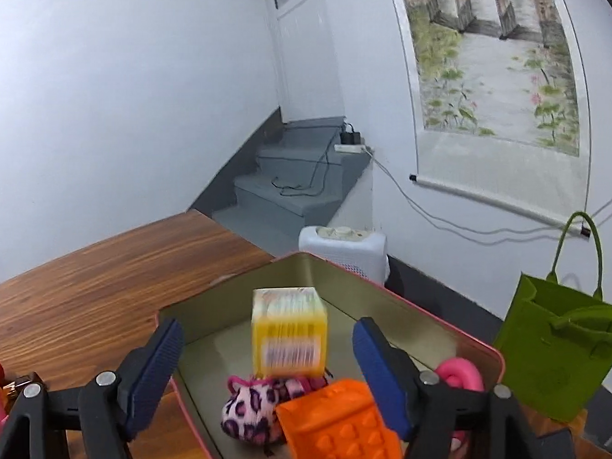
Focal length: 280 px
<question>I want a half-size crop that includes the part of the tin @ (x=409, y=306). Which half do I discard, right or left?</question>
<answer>Left.</answer>
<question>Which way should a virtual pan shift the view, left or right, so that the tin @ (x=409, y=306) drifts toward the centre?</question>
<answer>Right.</answer>
